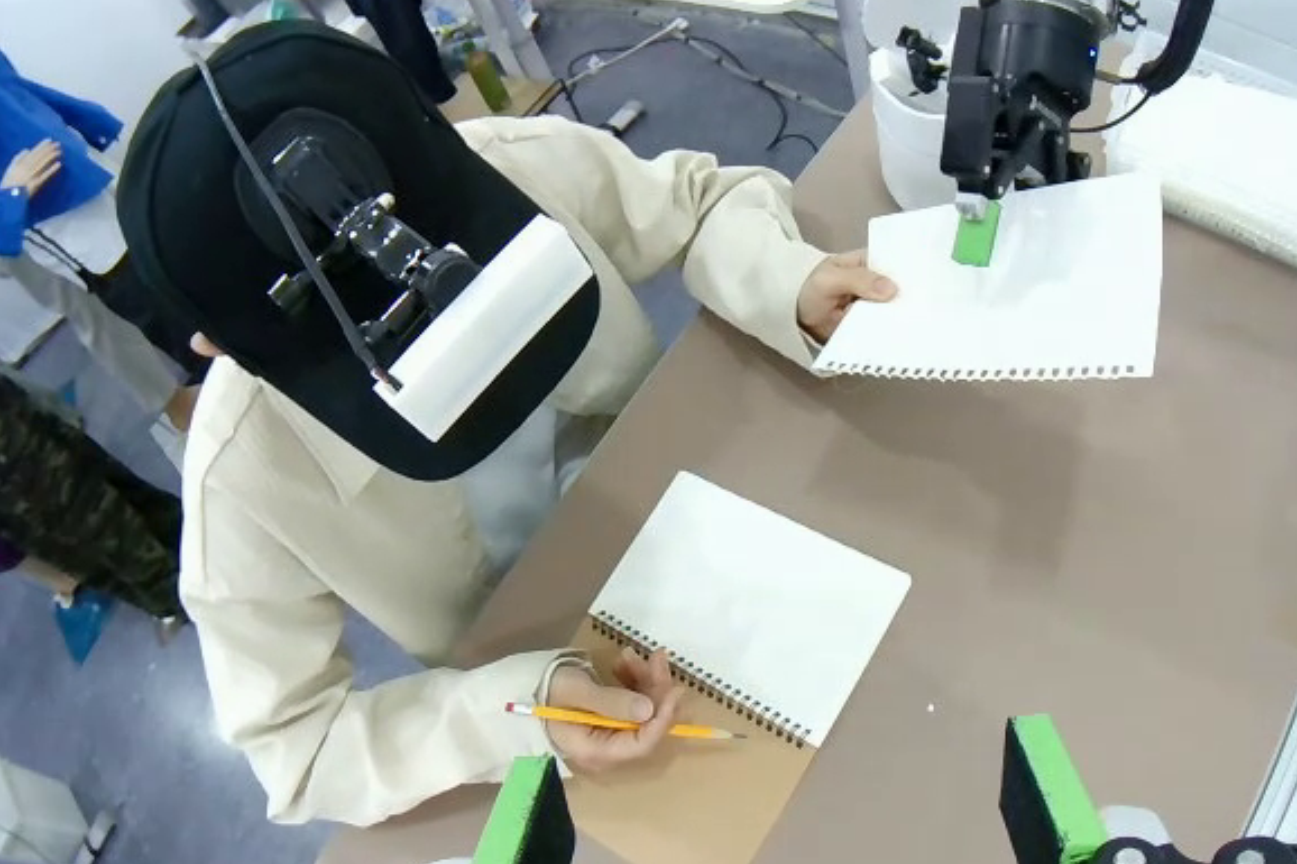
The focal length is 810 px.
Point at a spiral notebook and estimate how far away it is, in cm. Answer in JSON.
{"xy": [768, 613], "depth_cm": 59.8}
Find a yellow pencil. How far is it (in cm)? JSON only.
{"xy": [514, 708], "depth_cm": 54.2}
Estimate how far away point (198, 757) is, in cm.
165.4
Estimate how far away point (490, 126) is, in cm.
55.5
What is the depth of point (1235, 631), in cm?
50.6
